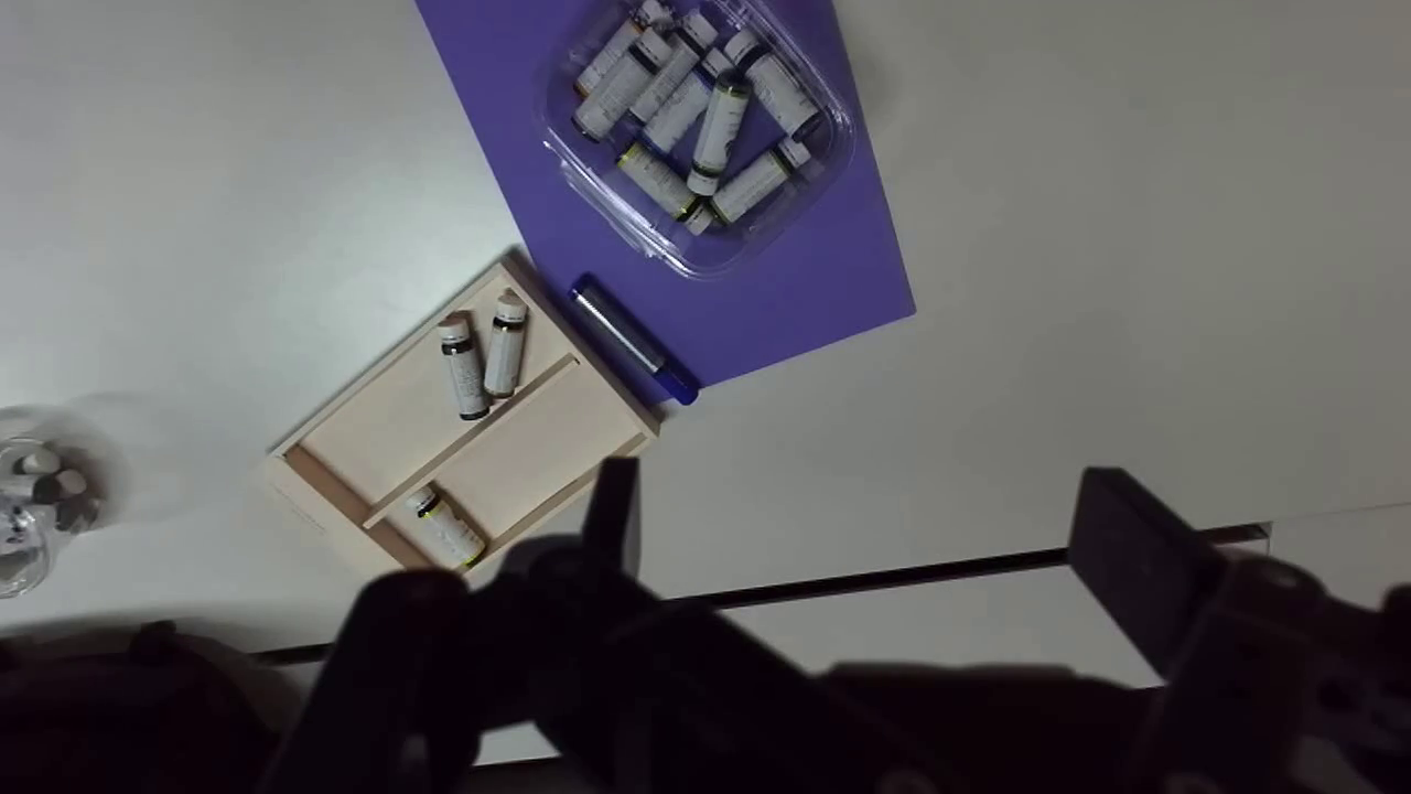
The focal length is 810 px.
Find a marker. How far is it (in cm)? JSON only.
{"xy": [590, 296], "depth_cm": 60.2}
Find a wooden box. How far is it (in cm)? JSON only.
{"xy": [384, 442], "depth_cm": 66.5}
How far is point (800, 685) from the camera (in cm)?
8.6
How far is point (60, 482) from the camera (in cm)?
66.4
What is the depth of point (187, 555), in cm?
71.5
